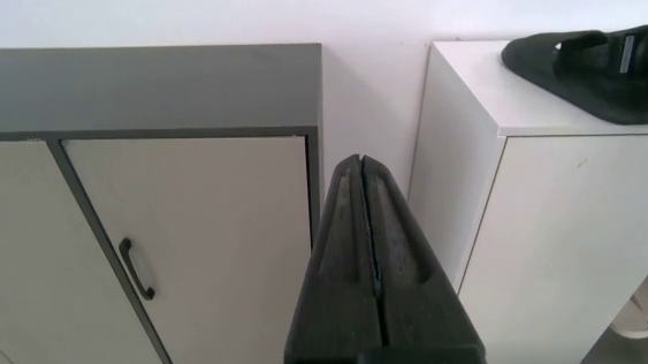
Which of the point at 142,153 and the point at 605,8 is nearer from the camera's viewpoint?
the point at 142,153

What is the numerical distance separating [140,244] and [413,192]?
1.466 ft

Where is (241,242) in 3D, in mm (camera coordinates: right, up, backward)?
(-94, -68, -436)

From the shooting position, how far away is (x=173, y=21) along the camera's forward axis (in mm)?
551

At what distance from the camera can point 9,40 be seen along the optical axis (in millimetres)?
572

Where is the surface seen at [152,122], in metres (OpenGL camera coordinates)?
(-0.163, 0.056, -0.367)

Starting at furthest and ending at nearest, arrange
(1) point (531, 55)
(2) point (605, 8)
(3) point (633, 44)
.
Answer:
(2) point (605, 8)
(1) point (531, 55)
(3) point (633, 44)

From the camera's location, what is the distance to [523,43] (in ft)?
1.52

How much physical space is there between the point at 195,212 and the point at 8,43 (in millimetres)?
434

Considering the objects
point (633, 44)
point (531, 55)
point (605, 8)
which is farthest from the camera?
point (605, 8)

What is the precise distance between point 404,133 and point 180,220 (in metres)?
0.40

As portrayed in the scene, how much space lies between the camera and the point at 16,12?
0.55 metres

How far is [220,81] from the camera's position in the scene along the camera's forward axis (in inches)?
17.64

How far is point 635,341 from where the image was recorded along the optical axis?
78.4 centimetres

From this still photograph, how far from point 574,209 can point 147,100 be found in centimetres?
46.8

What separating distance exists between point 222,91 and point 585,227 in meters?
0.43

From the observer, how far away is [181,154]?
1.210 feet

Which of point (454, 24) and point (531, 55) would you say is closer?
point (531, 55)

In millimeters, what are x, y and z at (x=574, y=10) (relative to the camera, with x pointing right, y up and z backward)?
(359, 245, -549)

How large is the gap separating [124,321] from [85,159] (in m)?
0.28

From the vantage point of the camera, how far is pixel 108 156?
1.226 feet

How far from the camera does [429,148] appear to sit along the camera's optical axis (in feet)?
1.90
